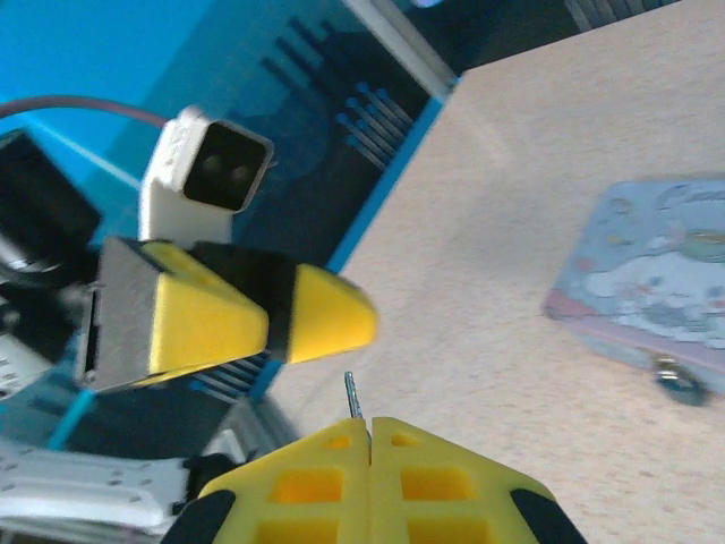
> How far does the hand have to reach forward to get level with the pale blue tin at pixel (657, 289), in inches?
Around 7.5 in to go.
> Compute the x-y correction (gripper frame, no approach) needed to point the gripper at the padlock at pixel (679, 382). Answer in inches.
Aligning the claw with the padlock at pixel (679, 382) in the end effector's frame takes 8.2 in to the right and 4.7 in down.
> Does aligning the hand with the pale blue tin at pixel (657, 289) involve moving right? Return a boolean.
True
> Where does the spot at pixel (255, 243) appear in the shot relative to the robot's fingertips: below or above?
The spot at pixel (255, 243) appears above the robot's fingertips in the shot.
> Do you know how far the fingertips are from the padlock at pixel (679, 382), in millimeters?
About 290 mm from the padlock at pixel (679, 382).
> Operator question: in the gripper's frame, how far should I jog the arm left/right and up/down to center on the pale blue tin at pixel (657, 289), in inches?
You'd move 7.6 in to the right and 2.6 in down.
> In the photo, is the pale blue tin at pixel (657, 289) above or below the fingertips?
The pale blue tin at pixel (657, 289) appears above the fingertips in the photo.
